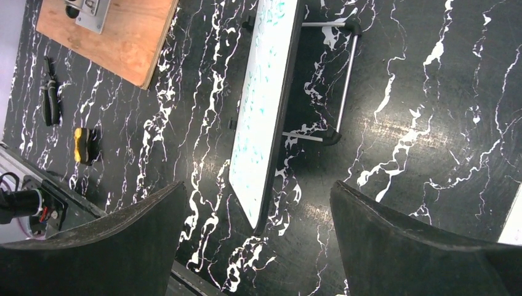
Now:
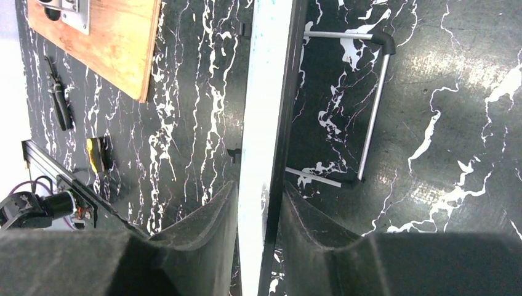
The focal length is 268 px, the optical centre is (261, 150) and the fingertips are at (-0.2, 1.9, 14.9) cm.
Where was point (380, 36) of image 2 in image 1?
[350, 23]
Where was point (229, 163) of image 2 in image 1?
[223, 135]
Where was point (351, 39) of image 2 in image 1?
[330, 27]
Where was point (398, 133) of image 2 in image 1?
[366, 93]
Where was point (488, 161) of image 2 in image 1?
[429, 106]
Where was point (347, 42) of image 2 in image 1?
[327, 30]
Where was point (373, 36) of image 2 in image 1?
[346, 23]
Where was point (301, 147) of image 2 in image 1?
[290, 113]
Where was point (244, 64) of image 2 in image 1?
[245, 51]
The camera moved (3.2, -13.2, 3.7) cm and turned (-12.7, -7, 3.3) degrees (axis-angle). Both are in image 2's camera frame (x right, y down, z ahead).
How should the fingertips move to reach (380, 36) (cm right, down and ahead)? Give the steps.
Match in image 1: (350, 23)
Lens distortion: small
Corrected for the turn = (350, 23) rotated by (12.7, 7, -3.3) degrees = (394, -77)
Shift in y = -77 - 36 = -113 px
Pixels from centre = -77 - 150 = -227 px
Depth = (focal length * move down - pixels from centre * move ahead) / shift = (268 * (-13.2) - (-227) * 3.7) / (-113) = (-3537.6 - (-839.9)) / (-113) = -2697.7 / (-113) = 23.9 cm
Right of the camera: about 10.7 cm
Down from the camera: about -10.3 cm
Offset = (right, down, depth) - fingertips = (10.7, -10.3, 23.9) - (-0.2, 1.9, 14.9) = (10.9, -12.2, 9.0) cm
Is that point where the fingertips would close? no
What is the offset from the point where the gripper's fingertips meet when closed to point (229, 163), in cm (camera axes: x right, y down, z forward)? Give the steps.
Match in image 1: (223, 135)
Lens distortion: small
Corrected for the turn = (223, 135) rotated by (12.7, 7, -3.3) degrees = (253, 75)
Shift in y = 75 - 163 = -88 px
Pixels from centre = 75 - 150 = -75 px
Depth = (focal length * move down - pixels from centre * move ahead) / shift = (268 * (-13.2) - (-75) * 3.7) / (-88) = (-3537.6 - (-277.5)) / (-88) = -3260.1 / (-88) = 37.0 cm
Right of the camera = (x - centre x) * depth / focal length = (229 - 261) * 37.0 / 268 = -4.4 cm
Down from the camera = (y - centre y) * depth / focal length = (163 - 150) * 37.0 / 268 = 1.8 cm
Offset = (right, down, depth) - fingertips = (-4.4, 1.8, 37.0) - (-0.2, 1.9, 14.9) = (-4.2, -0.1, 22.1) cm
Is that point where the fingertips would close? no
